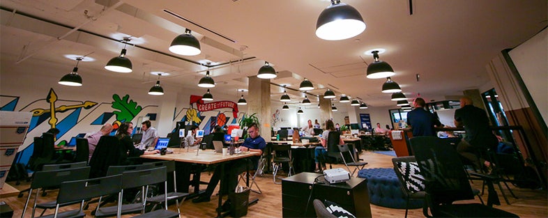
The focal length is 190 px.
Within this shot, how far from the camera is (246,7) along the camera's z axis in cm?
243

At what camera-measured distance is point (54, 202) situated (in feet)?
7.97

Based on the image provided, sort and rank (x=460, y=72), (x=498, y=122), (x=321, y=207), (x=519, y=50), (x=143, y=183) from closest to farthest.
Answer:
(x=321, y=207) < (x=143, y=183) < (x=519, y=50) < (x=460, y=72) < (x=498, y=122)

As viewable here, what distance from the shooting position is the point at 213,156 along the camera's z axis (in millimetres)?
3178

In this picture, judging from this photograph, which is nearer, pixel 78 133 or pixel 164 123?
pixel 78 133

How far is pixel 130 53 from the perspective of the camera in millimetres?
4980

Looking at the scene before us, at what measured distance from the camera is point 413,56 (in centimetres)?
430

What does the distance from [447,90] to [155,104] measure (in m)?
13.8

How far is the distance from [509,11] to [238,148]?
4680mm

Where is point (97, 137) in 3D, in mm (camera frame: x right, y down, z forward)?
(-3703, 599, 3922)

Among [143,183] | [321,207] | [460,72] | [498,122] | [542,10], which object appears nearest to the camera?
[321,207]

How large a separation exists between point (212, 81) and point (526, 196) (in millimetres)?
6825

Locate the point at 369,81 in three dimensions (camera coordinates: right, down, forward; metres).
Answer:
(3.33, -0.98, 6.56)

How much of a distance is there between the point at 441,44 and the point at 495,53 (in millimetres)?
1622

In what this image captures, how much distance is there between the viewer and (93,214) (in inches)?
115

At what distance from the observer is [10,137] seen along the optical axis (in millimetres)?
1377

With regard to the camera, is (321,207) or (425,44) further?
(425,44)

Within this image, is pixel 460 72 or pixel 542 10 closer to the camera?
pixel 542 10

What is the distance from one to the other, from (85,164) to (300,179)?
3145 mm

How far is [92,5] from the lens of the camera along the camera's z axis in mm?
3285

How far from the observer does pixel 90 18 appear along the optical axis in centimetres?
351

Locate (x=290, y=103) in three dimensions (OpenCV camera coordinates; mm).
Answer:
(1461, -497, 16688)

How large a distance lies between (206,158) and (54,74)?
7.21m
